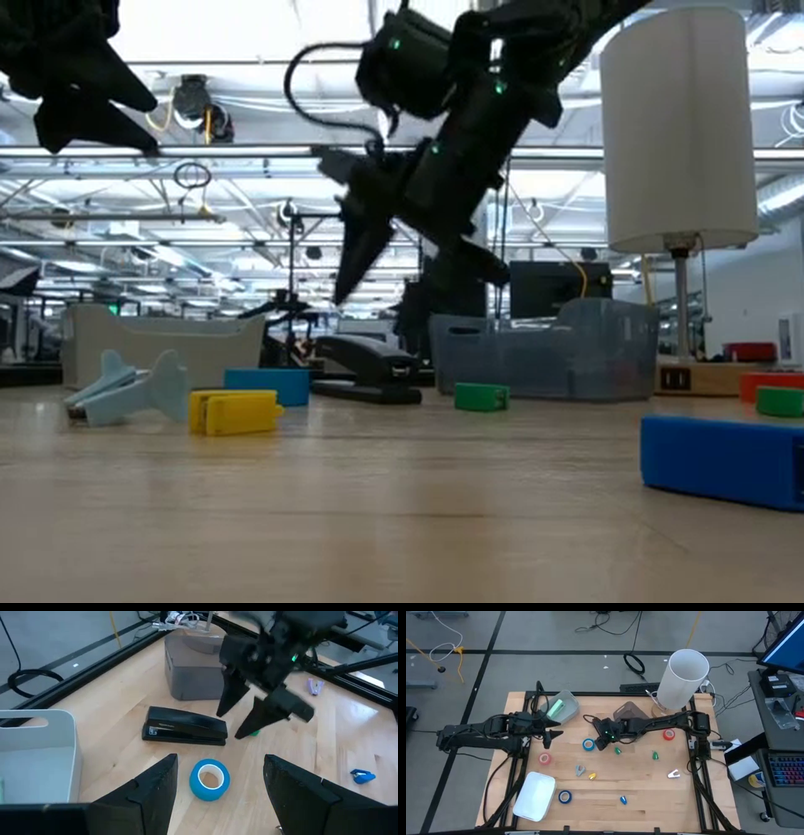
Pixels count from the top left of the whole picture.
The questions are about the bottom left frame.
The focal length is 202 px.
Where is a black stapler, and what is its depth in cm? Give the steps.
Pixel: (185, 727)
Edges: (145, 723), (226, 729)
Size in the image = √((226 − 145)² + (729 − 723)²) = 81 px
Actual size ≈ 14.4 cm
Distance from the camera = focal length × actual size / size in the image = 202 × 14.4 / 81 = 35.9 cm
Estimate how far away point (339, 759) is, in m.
0.44
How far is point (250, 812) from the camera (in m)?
0.32
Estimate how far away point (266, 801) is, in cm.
33.6
